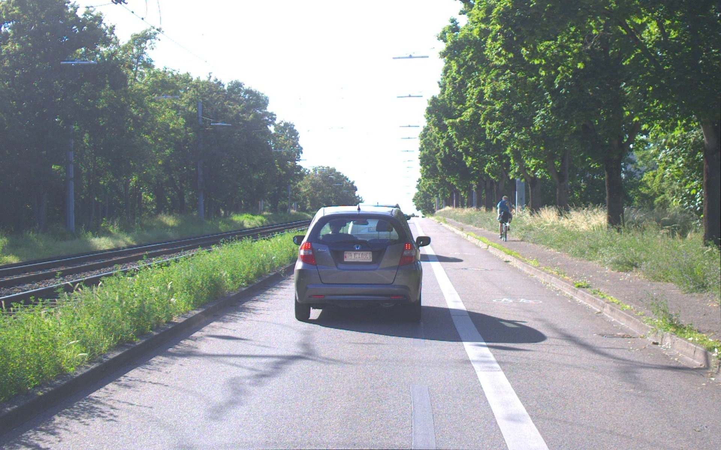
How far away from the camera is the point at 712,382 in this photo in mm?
11480

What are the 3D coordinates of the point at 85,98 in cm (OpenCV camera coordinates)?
(-1353, -603, 6389)

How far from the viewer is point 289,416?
931cm

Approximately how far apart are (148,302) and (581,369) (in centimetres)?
513

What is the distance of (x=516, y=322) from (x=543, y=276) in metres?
11.2

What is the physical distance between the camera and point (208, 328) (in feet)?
51.9

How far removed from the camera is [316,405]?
991cm

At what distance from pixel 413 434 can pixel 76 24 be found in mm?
58182

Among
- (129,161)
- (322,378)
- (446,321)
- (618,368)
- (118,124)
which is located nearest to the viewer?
(322,378)

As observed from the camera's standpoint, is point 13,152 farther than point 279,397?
Yes

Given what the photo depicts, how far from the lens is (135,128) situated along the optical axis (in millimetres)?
65731

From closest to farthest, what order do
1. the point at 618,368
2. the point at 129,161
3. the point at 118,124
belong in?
1. the point at 618,368
2. the point at 118,124
3. the point at 129,161

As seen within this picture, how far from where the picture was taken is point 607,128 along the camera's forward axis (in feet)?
123

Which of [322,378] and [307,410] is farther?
[322,378]

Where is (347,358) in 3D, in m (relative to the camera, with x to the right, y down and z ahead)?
(-0.11, 1.38, 12.96)

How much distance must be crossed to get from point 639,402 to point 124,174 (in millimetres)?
67028

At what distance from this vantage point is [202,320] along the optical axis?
1575cm

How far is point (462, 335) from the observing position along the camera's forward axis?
1536 centimetres

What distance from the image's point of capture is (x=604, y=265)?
29002 millimetres

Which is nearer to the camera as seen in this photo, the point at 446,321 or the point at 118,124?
the point at 446,321

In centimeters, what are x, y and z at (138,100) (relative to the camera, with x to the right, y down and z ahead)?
(-1250, -678, 7304)

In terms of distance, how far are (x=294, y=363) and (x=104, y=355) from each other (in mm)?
1911

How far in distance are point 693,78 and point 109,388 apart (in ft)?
51.9
